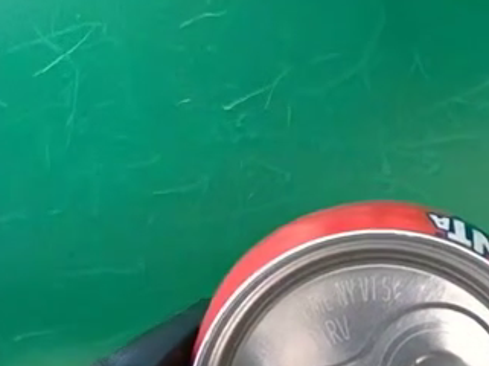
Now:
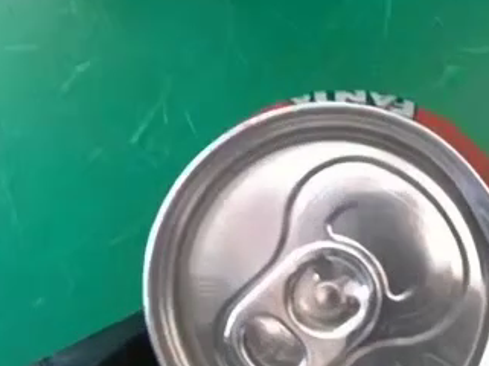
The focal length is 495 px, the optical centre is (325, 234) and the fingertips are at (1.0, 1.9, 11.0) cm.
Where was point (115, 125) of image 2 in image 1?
[215, 84]
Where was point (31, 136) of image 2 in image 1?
[127, 51]
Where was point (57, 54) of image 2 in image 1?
out of view
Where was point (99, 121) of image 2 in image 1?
[202, 72]
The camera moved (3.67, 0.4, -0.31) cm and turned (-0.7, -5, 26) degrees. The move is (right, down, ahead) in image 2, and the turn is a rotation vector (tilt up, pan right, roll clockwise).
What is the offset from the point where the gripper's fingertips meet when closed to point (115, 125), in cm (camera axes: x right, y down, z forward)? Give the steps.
Match in image 1: (215, 84)
Lens distortion: small
Corrected for the turn = (215, 84) rotated by (0.7, 5, -26) degrees = (203, 134)
Parallax in x = 203 − 115 = 88 px
Pixels from centre = 203 − 325 = -122 px
Depth = (focal length × move right − pixels from centre × move ahead) / parallax = (495 × 3.67 − (-122) × (-0.31)) / 88 = (1816.65 − 37.82) / 88 = 1778.83 / 88 = 20.2 cm
Right of the camera = (x − centre x) × depth / focal length = (115 − 325) × 20.2 / 495 = -8.6 cm
Down from the camera = (y − centre y) × depth / focal length = (125 − 234) × 20.2 / 495 = -4.4 cm
Offset = (right, down, depth) − fingertips = (-8.6, -4.4, 20.2) − (1.0, 1.9, 11.0) = (-9.6, -6.3, 9.2) cm
Would closing now pinch that exact spot? no
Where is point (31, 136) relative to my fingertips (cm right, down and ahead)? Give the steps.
Match in image 1: (127, 51)
Lens distortion: small
Corrected for the turn = (127, 51) rotated by (0.7, 5, -26) degrees = (115, 144)
Parallax in x = 115 − 31 = 84 px
Pixels from centre = 115 − 325 = -210 px
Depth = (focal length × move right − pixels from centre × move ahead) / parallax = (495 × 3.67 − (-210) × (-0.31)) / 84 = (1816.65 − 65.1) / 84 = 1751.55 / 84 = 20.9 cm
Right of the camera ≈ -12.6 cm
Down from the camera ≈ -4.2 cm
Offset = (right, down, depth) − fingertips = (-12.6, -4.2, 20.9) − (1.0, 1.9, 11.0) = (-13.6, -6.1, 9.9) cm
Would closing now pinch that exact spot? no
